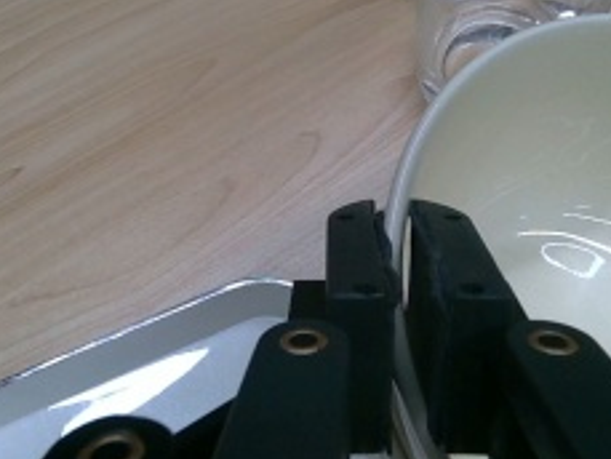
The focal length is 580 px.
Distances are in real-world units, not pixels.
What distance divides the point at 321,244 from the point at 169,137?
85 mm

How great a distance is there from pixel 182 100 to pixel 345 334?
0.21 metres

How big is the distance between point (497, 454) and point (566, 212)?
12.2 cm

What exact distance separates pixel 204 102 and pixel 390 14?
9.7 centimetres

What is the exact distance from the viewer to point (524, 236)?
179mm

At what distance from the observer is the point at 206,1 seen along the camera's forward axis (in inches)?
11.31

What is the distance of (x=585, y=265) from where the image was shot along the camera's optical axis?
0.18m

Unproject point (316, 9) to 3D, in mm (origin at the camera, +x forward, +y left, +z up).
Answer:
(277, -6, 106)

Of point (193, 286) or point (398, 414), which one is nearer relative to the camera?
point (398, 414)

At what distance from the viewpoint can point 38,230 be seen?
245mm

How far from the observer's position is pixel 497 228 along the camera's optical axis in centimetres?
17.6

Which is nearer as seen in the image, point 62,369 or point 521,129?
point 521,129

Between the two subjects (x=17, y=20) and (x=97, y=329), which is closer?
(x=97, y=329)

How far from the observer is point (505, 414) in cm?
7.5

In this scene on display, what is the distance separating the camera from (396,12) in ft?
0.89

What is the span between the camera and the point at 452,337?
0.255ft

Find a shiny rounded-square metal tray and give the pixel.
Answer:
(57, 398)

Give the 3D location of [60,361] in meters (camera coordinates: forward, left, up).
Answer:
(0.194, 0.080, -0.043)
